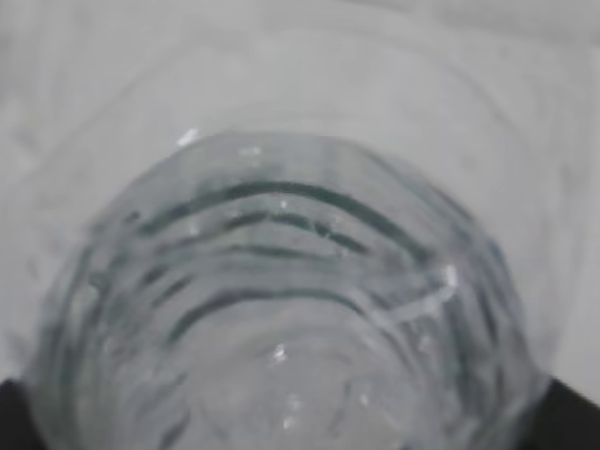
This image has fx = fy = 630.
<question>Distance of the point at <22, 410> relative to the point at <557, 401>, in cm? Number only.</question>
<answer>6.6</answer>
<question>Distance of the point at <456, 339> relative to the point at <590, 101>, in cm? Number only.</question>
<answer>28.0</answer>
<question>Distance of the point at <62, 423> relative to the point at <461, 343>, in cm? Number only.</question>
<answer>5.7</answer>
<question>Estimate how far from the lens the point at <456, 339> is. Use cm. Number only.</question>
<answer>9.8</answer>
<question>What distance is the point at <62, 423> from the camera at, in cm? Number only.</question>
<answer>7.9</answer>
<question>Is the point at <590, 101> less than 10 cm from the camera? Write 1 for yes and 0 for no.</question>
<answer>0</answer>
